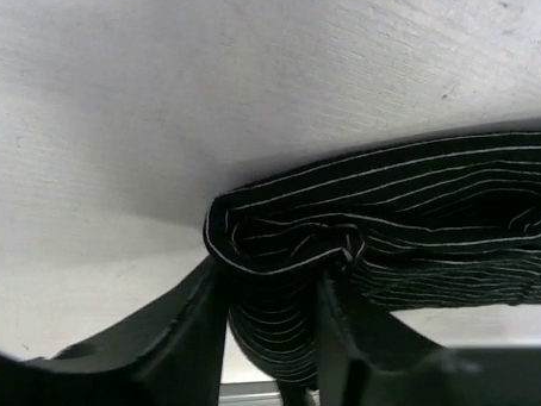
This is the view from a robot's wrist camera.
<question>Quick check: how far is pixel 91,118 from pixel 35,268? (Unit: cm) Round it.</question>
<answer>7 centimeters</answer>
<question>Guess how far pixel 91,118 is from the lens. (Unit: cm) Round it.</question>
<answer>11 centimeters</answer>
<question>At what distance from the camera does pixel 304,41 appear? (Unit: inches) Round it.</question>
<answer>4 inches</answer>
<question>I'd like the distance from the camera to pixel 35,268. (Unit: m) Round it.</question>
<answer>0.15 meters</answer>
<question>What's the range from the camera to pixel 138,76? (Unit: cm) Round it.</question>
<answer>10 centimeters</answer>
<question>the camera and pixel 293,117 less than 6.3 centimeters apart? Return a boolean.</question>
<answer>false</answer>
